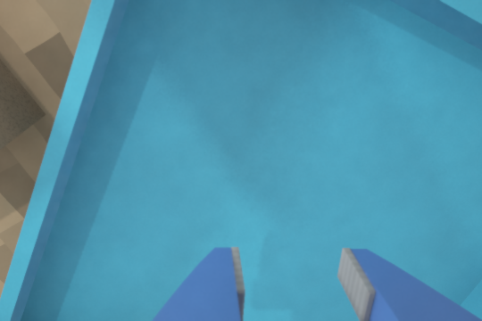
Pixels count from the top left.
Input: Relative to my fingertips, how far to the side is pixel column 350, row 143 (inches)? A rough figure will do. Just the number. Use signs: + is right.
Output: +2
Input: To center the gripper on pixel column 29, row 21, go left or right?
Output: left
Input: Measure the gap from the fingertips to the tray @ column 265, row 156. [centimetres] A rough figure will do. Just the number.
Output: 7
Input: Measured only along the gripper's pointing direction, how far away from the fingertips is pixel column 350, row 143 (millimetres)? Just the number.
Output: 76
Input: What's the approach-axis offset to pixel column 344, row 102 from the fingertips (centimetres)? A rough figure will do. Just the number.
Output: 8
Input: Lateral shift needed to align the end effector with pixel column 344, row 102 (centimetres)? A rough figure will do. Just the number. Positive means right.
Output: +4
